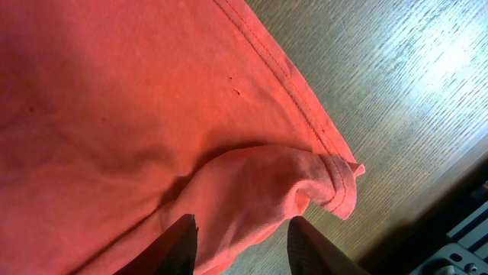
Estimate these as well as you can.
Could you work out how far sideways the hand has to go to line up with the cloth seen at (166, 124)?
6.0 centimetres left
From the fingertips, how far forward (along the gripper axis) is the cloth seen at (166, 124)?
11.0 centimetres
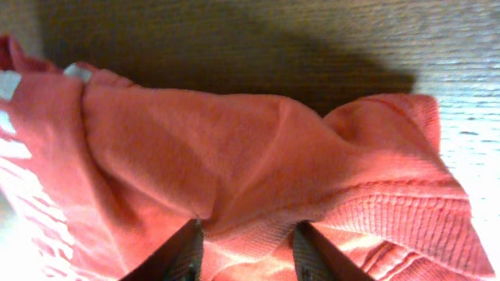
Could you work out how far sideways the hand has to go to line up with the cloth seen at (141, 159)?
3.9 centimetres left
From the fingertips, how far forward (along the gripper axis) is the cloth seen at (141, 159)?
1.0 centimetres
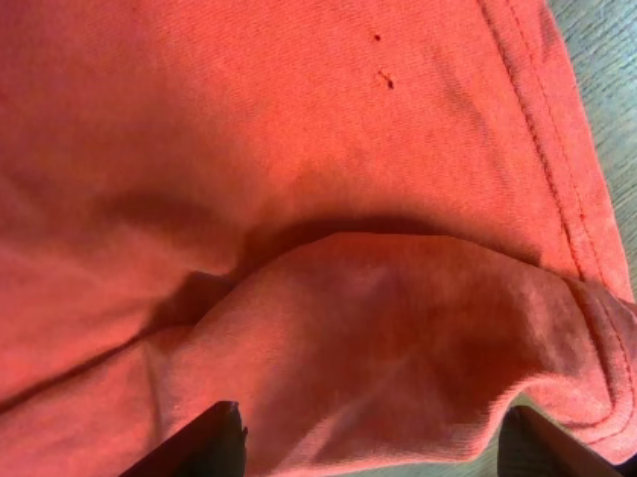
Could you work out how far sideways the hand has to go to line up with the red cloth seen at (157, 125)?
5.9 centimetres left
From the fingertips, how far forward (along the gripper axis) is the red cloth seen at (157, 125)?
6.6 centimetres
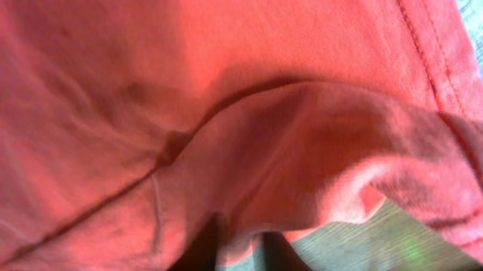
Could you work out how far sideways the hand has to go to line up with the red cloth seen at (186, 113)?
2.8 centimetres left
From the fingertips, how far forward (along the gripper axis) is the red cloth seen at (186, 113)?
5.2 centimetres
